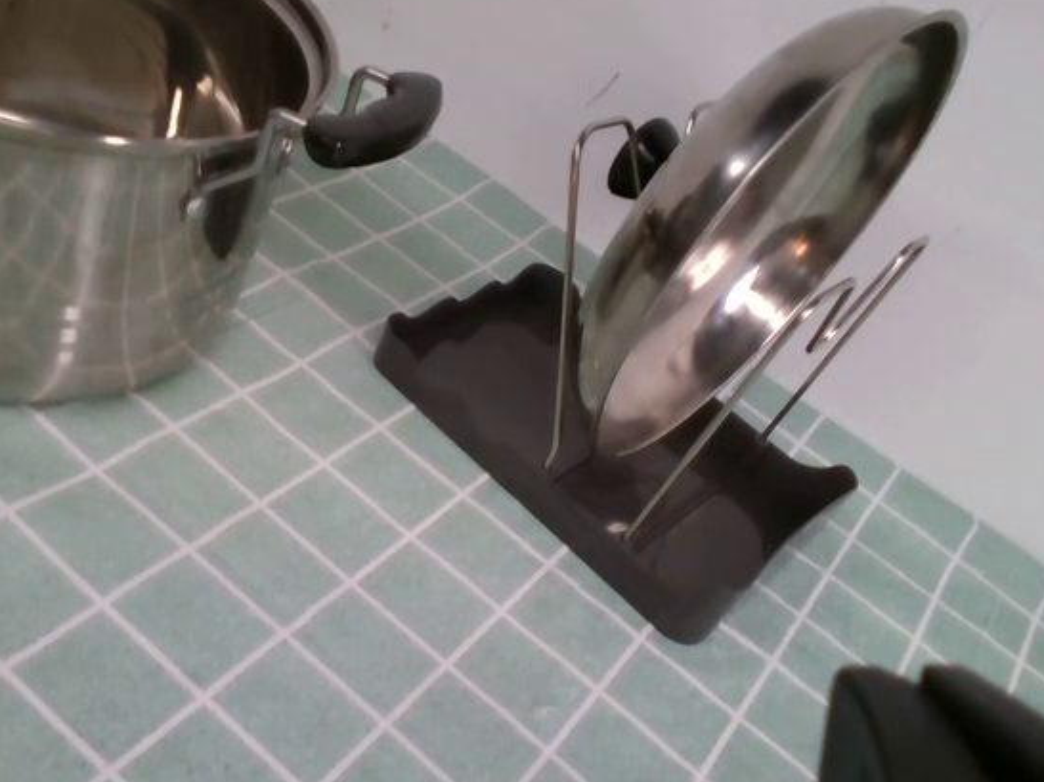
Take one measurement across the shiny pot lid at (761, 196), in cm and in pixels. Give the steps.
Actual span: about 17.8 cm
Endpoints: (592, 412), (909, 9)
Span in the image = sqrt((909 - 592)^2 + (412 - 9)^2) = 513 px
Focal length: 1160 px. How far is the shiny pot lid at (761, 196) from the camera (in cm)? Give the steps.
Depth = focal length * actual span / span in the image = 1160 * 17.8 / 513 = 40.2 cm
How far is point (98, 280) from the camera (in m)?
0.400
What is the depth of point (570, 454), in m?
0.540
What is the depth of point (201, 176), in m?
0.383
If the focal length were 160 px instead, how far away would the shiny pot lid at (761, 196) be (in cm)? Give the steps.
Depth = focal length * actual span / span in the image = 160 * 17.8 / 513 = 5.6 cm
